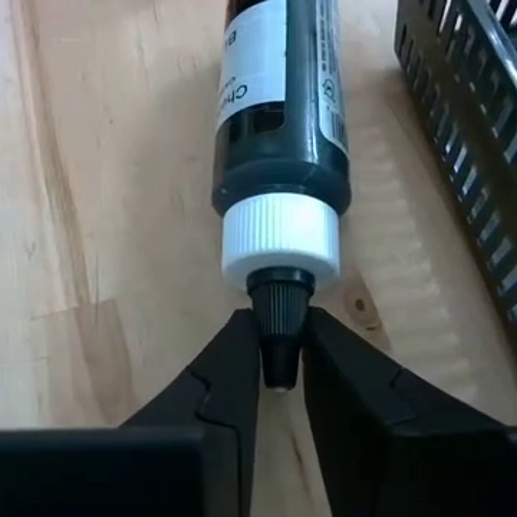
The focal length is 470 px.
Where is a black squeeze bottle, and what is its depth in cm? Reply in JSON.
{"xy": [280, 194], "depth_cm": 10.6}
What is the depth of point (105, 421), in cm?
11.1
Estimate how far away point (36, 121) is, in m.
0.149
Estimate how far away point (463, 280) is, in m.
0.129
